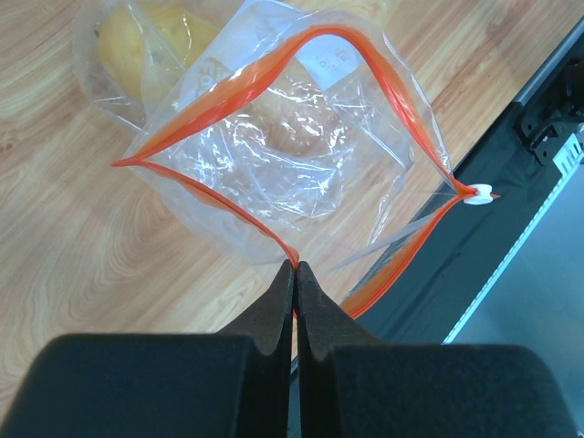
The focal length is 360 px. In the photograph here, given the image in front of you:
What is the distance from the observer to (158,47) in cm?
24.7

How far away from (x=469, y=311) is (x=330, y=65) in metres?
0.299

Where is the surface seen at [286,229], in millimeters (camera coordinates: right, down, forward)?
(-10, 7, 301)

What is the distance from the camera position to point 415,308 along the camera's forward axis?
0.363m

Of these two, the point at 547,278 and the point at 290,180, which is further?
the point at 547,278

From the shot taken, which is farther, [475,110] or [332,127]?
[475,110]

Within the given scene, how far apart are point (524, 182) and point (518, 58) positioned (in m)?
0.135

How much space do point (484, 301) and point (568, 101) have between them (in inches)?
9.61

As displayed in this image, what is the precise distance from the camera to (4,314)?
0.234 meters

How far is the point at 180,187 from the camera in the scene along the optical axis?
26.0 centimetres

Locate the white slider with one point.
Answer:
[478, 194]

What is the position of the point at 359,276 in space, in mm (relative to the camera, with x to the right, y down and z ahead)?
(58, 51, 337)

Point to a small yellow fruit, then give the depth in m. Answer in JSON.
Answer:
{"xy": [137, 36], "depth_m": 0.243}

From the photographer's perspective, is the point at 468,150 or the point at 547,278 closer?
the point at 468,150

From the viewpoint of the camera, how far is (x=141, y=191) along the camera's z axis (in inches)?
10.10

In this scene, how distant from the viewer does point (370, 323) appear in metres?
0.345

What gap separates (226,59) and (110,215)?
0.137 meters

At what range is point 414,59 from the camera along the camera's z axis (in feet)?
1.084

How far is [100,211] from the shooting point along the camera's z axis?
0.814ft
